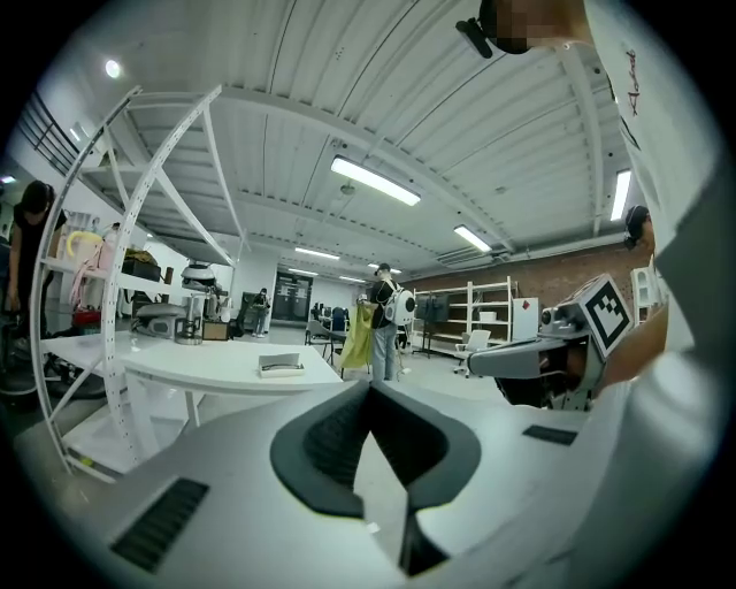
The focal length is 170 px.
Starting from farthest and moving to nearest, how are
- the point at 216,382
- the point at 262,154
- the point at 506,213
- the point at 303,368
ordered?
the point at 506,213
the point at 262,154
the point at 303,368
the point at 216,382

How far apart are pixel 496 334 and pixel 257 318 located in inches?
251.98

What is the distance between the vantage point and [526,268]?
334.0 centimetres

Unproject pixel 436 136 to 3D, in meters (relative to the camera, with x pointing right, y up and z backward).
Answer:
(0.754, 1.687, -1.432)

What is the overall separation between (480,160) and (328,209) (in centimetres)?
241.6

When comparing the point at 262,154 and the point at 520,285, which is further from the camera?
the point at 520,285

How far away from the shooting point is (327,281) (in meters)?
5.22

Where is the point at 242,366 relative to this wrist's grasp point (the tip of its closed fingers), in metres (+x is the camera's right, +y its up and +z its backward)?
(-0.484, -0.233, -0.440)

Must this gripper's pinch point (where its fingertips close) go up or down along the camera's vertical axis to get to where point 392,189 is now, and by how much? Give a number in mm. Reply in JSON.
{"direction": "up", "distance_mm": 1302}

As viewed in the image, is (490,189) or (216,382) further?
(490,189)

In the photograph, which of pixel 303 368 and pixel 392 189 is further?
pixel 392 189

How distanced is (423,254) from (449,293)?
1355 mm

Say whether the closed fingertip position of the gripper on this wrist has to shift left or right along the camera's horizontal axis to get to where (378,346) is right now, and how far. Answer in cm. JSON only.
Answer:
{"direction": "right", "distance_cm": 14.7}

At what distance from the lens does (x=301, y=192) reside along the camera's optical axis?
261.6 cm

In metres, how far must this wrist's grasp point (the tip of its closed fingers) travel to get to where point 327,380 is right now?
0.56

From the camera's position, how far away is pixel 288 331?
5.10 meters

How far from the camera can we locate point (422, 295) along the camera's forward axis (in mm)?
5196

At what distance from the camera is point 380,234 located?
3819 mm

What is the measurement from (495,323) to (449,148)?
11.795 feet

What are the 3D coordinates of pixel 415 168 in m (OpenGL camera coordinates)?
(0.578, 1.457, -1.761)

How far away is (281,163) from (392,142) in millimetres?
1536

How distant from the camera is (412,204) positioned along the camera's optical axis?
216.1cm

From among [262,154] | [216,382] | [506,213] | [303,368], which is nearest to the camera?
[216,382]

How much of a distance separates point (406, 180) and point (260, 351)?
2.61 m

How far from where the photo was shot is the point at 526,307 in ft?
9.16

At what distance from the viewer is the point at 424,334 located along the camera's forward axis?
471.1 centimetres

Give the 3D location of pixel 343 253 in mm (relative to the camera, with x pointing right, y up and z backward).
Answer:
(-713, 1156, -5169)
